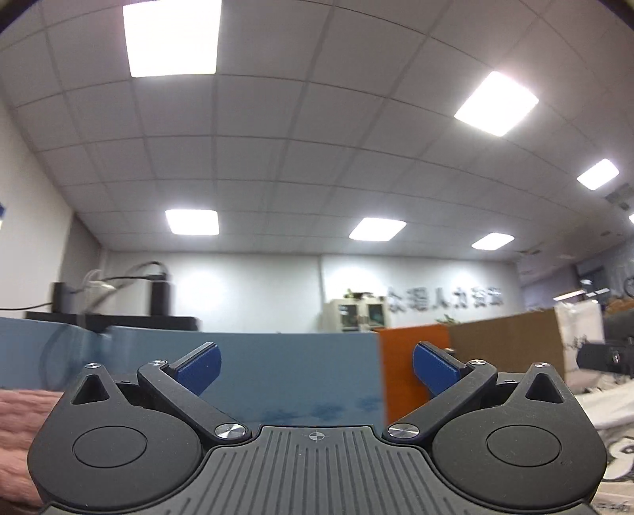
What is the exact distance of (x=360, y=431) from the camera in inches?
2.39

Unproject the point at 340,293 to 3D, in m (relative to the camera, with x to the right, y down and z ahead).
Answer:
(0.301, 0.288, 4.347)

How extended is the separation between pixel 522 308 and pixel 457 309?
1.780 meters

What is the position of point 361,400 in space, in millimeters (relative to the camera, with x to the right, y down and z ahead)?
(66, 203, 441)

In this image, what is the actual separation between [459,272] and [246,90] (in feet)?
14.931

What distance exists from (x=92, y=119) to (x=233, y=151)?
4.355ft

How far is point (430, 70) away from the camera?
5.152ft

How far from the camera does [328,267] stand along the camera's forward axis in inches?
175.38

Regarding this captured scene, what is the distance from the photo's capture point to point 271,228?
367.2 centimetres

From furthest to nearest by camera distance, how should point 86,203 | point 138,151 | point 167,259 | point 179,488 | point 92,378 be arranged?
point 167,259
point 86,203
point 138,151
point 92,378
point 179,488

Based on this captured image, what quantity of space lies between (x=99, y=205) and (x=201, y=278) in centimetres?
183.9

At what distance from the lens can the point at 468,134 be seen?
216.7 centimetres

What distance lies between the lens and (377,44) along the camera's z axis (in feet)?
4.609

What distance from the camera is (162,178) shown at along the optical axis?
8.258 ft

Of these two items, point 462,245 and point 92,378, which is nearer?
point 92,378

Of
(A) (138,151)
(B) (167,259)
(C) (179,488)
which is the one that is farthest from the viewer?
(B) (167,259)

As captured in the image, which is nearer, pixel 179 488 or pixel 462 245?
pixel 179 488

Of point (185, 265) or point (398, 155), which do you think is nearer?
point (398, 155)

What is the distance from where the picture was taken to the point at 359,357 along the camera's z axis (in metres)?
0.465

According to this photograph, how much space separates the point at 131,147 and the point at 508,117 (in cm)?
326.6

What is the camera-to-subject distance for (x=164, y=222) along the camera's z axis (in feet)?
10.756

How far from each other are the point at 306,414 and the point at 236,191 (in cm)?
283.0

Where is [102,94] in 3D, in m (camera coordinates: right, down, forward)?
(-1.618, -1.333, 1.429)
